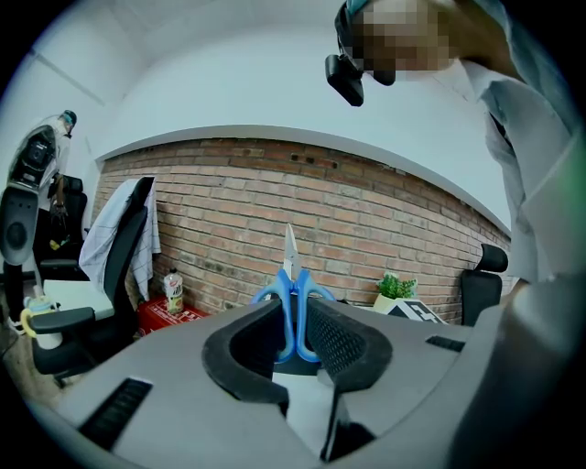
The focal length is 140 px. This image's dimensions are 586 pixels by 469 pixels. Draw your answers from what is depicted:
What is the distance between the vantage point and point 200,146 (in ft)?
2.201

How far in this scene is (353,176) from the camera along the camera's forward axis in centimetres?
63.0

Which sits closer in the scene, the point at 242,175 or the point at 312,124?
the point at 312,124

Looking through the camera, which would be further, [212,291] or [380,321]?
[212,291]

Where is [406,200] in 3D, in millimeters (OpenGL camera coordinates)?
(612, 173, -615)

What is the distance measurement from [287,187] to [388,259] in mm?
618

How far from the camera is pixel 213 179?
2.154 ft

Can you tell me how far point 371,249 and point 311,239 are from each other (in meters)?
0.296

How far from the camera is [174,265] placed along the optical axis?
25.49 inches

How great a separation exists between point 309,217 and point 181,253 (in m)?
0.718

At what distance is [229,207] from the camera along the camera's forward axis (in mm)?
645

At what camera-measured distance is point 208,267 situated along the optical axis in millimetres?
636

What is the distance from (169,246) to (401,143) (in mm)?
1332

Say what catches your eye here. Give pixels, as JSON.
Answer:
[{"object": "scissors", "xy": [294, 288]}]

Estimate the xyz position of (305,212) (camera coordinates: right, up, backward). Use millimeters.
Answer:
(58, 89, -629)

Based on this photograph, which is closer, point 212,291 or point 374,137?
point 374,137

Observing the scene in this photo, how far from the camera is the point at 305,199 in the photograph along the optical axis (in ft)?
2.076

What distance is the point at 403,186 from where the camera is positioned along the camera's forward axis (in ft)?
2.029
